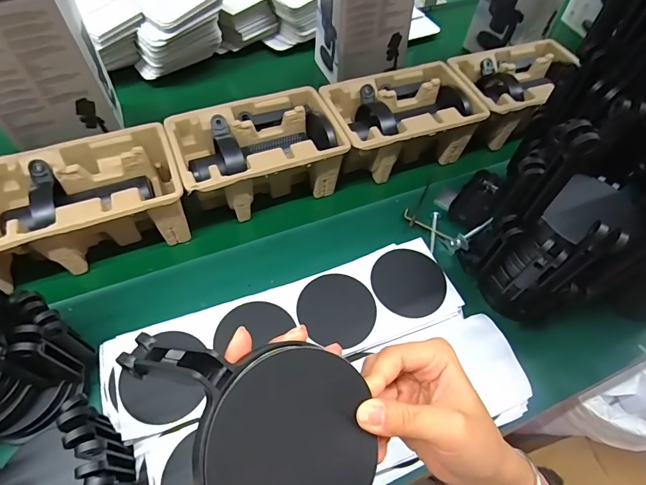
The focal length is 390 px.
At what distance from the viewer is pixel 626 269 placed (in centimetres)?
36.0

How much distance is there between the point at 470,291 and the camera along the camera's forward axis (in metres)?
0.550

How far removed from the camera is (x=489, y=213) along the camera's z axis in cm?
58.2

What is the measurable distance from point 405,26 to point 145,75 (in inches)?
19.29

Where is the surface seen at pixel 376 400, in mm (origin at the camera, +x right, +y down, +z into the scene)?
(30, 90, 224)

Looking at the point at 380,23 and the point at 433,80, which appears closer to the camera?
the point at 433,80

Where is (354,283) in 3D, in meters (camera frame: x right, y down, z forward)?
(0.040, 0.051, 0.492)

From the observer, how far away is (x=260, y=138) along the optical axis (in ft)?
1.866

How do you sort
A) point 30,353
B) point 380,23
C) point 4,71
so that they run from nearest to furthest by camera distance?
point 30,353, point 4,71, point 380,23

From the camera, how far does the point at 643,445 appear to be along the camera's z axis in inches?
26.28

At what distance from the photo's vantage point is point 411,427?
0.221 metres

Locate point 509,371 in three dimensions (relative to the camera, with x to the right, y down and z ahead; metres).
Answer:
(0.219, 0.151, 0.460)

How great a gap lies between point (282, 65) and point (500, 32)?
44.6 cm

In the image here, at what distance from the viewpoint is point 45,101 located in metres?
0.558

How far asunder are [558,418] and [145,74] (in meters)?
1.013

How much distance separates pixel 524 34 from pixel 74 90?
2.604ft

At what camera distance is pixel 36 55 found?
51.7 centimetres

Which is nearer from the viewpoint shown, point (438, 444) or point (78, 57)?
point (438, 444)

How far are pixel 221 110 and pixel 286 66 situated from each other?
1.145 ft

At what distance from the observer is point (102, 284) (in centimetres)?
52.8

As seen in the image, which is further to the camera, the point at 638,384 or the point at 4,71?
the point at 638,384

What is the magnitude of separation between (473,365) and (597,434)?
1.357 feet

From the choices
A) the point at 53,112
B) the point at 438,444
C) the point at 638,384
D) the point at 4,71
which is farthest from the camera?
the point at 638,384
